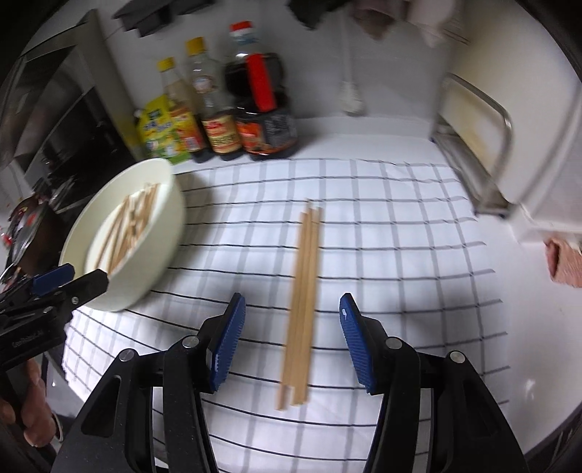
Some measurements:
what depth is the spot at (315, 409) at
Answer: About 16.8 cm from the camera.
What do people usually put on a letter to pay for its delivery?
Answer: A postage stamp
Does the checked cloth located at (382, 255) appear deeper in the image than the spot at (401, 360)? Reply YES or NO.
Answer: YES
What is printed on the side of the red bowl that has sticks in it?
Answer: The bowl with sticks in it is white, not red, and no print is visible on its side.
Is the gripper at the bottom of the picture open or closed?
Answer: The gripper is open, with a wide gap between its two blue-tipped fingers.
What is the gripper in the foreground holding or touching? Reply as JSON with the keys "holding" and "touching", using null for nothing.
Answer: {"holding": null, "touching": null}
I need the actual distance from the checked cloth located at (382, 255) to the spot at (326, 138), not the on-screen one.
Answer: About 27.5 cm, straight-line.
